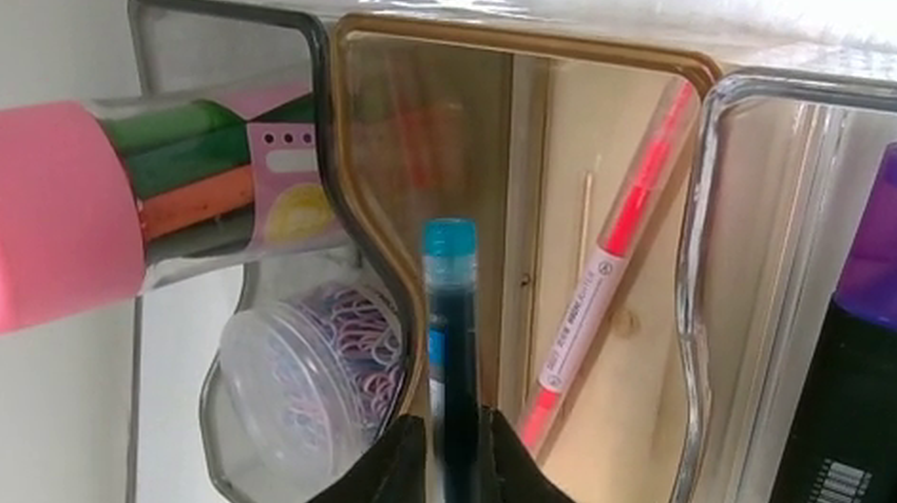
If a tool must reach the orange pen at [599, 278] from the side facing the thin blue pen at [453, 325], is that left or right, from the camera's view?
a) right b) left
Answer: b
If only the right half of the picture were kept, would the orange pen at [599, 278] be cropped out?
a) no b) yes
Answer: a
